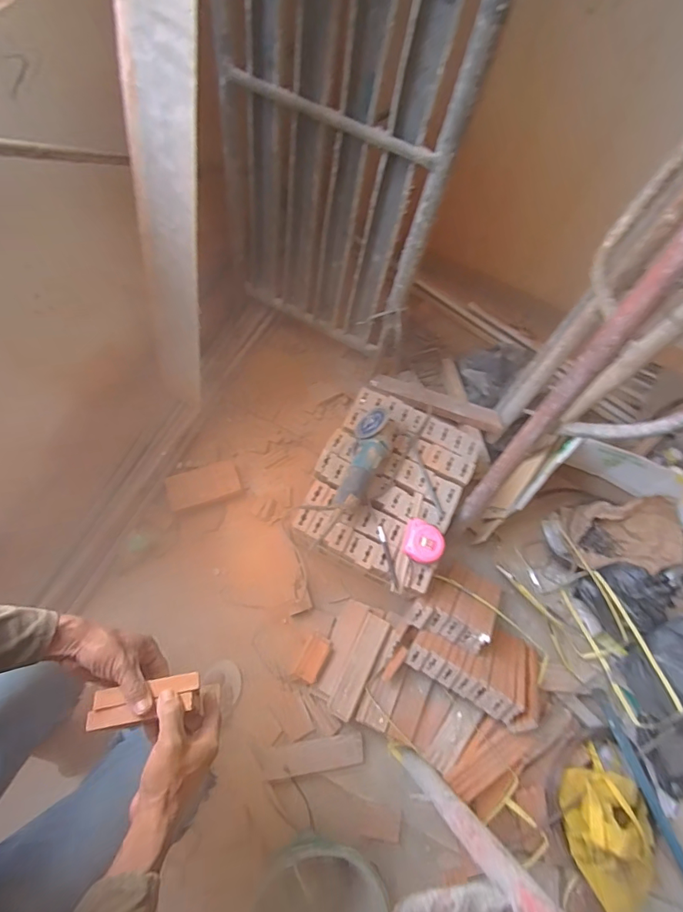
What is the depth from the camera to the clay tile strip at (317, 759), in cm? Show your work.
Opposite edges: (262, 768), (363, 745)
Real size across the view ≈ 24.3 cm
Size in pixels = √((363 - 262)² + (768 - 745)²) = 104 px
Focal length ≈ 450 px
Depth = focal length × real size / size in pixels = 450 × 24.3 / 104 = 105.1 cm
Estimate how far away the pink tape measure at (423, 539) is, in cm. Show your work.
Opposite edges: (422, 520), (423, 565)
Real size across the view ≈ 10.2 cm
Size in pixels = √((423 - 422)² + (565 - 520)²) = 45 px
Depth = focal length × real size / size in pixels = 450 × 10.2 / 45 = 102.0 cm
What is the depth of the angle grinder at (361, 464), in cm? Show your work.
Opposite edges: (380, 408), (347, 506)
Real size across the view ≈ 24.5 cm
Size in pixels = √((380 - 347)² + (506 - 408)²) = 103 px
Depth = focal length × real size / size in pixels = 450 × 24.5 / 103 = 107.0 cm
